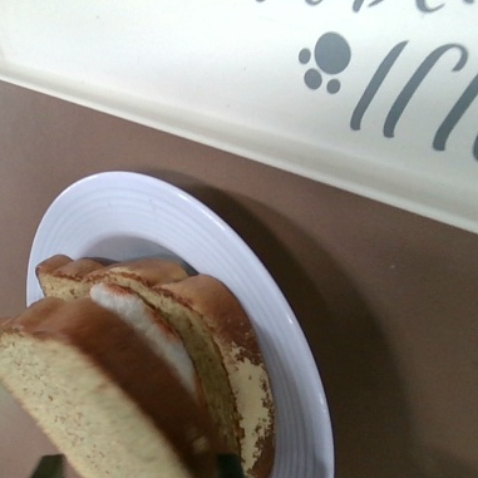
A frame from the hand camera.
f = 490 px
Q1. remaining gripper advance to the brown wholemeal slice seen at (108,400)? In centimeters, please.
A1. 1.8 cm

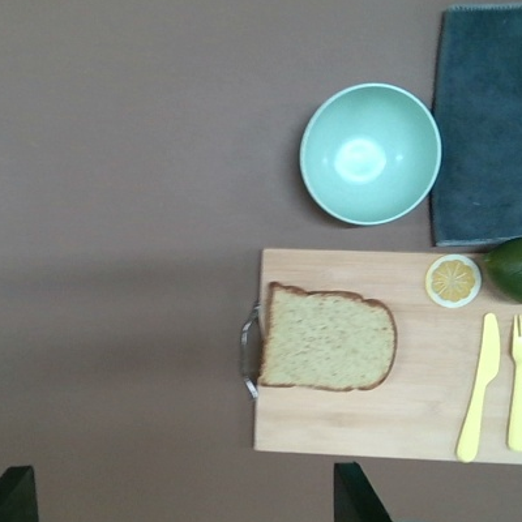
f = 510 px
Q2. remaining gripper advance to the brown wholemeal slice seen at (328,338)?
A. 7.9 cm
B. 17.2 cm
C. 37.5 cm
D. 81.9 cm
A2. C.

